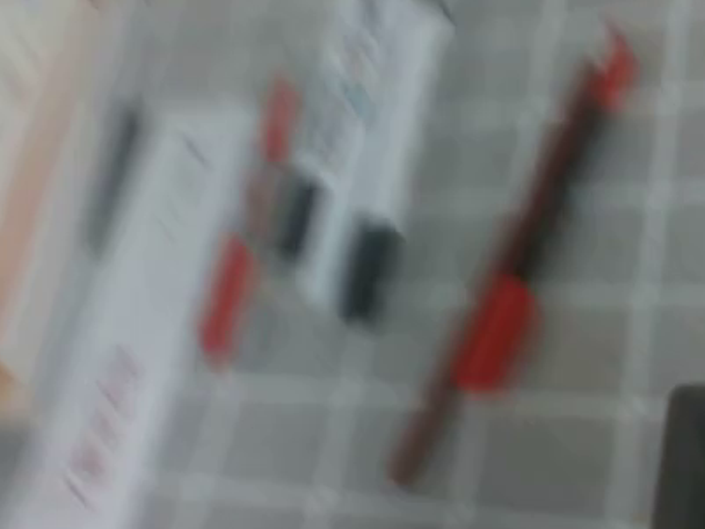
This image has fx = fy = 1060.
(1) the depth at pixel [190, 28], in centimetres? Answer in JSON.
Solution: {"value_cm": 49.8}
(2) Depth of pixel [348, 392] from the viewer, in centimetres? Answer in JSON.
Solution: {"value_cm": 36.6}
(3) From where this photo was taken, how far away is pixel [675, 25], in centimetres? Answer in JSON.
Solution: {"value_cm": 38.3}
(4) Find the depth of pixel [547, 44]. In centimetres, please. Answer in JSON.
Solution: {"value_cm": 40.4}
(5) What's the z-distance of pixel [398, 85] from the camera, in centimetres? Answer in JSON.
Solution: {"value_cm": 40.8}
(6) Camera-to-pixel [661, 211] range, in centimetres? Answer in JSON.
Solution: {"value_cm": 34.9}
